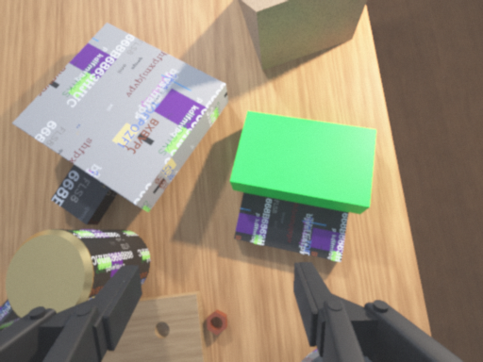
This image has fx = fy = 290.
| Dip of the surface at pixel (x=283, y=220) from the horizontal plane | 0° |
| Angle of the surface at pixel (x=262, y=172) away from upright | 80° |
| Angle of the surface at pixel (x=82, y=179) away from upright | 90° |
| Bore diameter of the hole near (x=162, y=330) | 1.6cm |
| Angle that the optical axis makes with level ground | 78° |
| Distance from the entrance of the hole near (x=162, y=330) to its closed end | 0.7cm |
